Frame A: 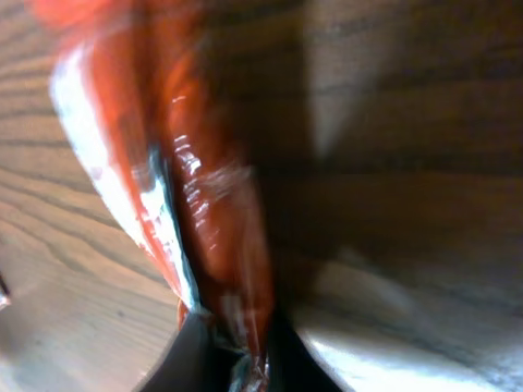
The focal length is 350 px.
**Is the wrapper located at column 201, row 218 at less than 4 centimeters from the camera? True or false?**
False.

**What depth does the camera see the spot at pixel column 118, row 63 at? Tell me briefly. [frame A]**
Close to 7.8 centimeters.

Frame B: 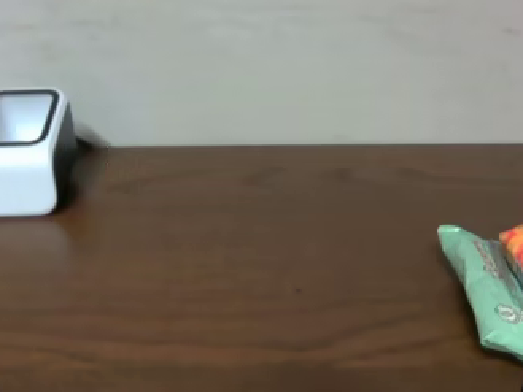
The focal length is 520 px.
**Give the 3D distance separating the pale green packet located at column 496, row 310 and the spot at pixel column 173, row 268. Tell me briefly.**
Around 23.5 centimeters.

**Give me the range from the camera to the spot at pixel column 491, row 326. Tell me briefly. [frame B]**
Approximately 31.1 centimeters.

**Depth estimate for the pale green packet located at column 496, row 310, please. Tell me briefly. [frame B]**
Close to 31.9 centimeters.

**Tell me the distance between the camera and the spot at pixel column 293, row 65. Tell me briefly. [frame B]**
Somewhere near 57.9 centimeters.

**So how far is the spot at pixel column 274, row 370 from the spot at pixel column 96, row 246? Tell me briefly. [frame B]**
approx 20.3 centimeters

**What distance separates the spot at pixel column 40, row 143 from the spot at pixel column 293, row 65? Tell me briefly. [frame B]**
Straight line: 27.9 centimeters.

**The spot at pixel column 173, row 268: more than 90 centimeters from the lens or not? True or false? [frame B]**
False.

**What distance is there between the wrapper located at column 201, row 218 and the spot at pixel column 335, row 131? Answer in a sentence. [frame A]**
They're about 3.4 centimeters apart.

